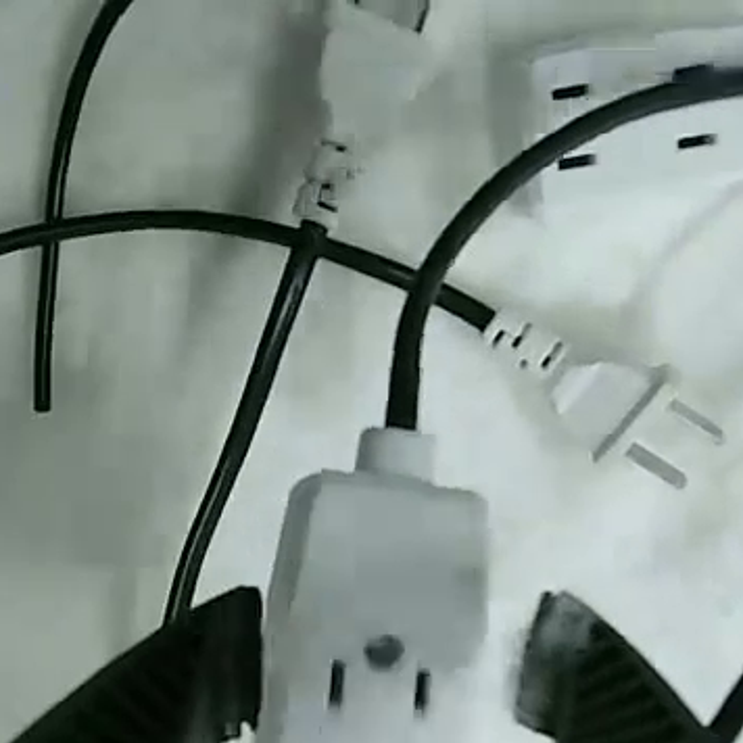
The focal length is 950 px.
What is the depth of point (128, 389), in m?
0.21
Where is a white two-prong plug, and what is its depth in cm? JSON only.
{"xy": [620, 408], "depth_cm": 20.8}
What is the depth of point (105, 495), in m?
0.21
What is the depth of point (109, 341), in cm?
20.5
